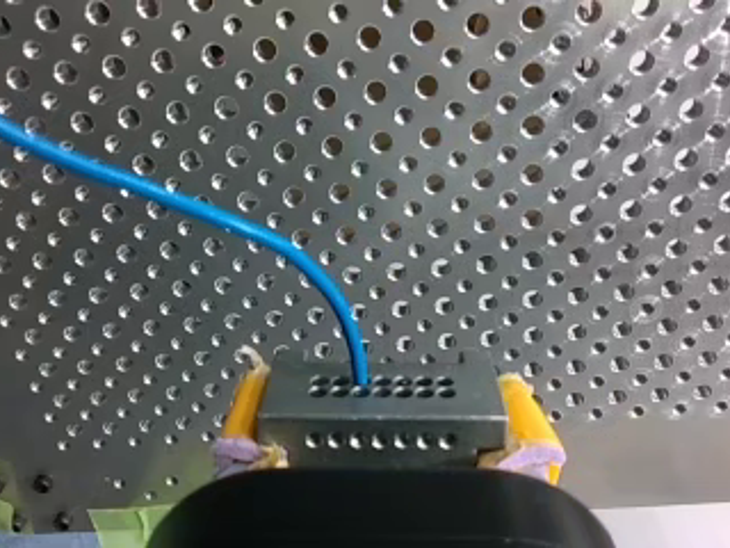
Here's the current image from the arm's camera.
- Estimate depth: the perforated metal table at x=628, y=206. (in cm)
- Estimated at 29.2 cm.
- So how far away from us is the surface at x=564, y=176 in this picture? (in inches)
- 11.1 in from the camera.
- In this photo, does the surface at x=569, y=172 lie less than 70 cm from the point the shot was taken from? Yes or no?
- Yes.
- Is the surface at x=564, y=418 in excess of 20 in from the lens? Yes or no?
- No.
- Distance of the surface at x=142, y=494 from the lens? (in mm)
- It's 388 mm away.
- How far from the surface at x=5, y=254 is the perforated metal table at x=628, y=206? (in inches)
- It comes to 10.9 in.
